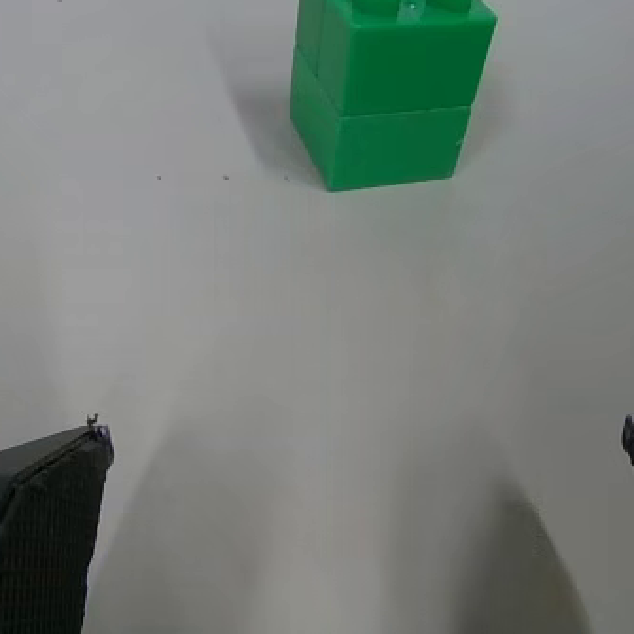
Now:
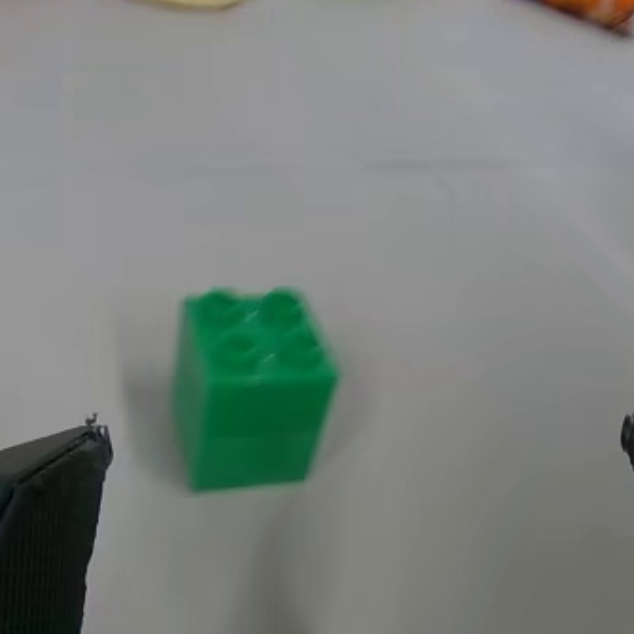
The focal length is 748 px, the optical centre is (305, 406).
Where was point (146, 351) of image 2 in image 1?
[250, 63]
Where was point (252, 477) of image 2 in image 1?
[394, 172]
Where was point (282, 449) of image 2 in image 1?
[429, 131]
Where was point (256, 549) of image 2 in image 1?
[410, 242]
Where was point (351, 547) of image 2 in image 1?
[516, 238]
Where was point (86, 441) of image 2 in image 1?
on the gripper
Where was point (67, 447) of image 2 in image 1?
on the gripper
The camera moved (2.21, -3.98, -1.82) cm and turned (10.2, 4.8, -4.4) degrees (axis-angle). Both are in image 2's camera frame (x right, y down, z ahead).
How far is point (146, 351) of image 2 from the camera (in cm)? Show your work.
Match in image 1: (250, 63)
Lens distortion: small
Without the rotation = (250, 63) rotated by (-10.2, -4.8, 4.4) degrees = (212, 206)
Disparity in y = 206 - 351 = -145 px
Pixels from centre = 206 - 406 = -200 px
Depth = (focal length · move down - pixels from centre · move ahead) / disparity = (748 · (-3.98) - (-200) · (-1.82)) / (-145) = (-2977.04 - 364) / (-145) = -3341.04 / (-145) = 23.0 cm
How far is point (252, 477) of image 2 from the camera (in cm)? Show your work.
Match in image 1: (394, 172)
Lens distortion: small
Without the rotation = (394, 172) rotated by (-10.2, -4.8, 4.4) degrees = (341, 318)
Disparity in y = 318 - 477 = -159 px
Pixels from centre = 318 - 406 = -88 px
Depth = (focal length · move down - pixels from centre · move ahead) / disparity = (748 · (-3.98) - (-88) · (-1.82)) / (-159) = (-2977.04 - 160.16) / (-159) = -3137.2 / (-159) = 19.7 cm
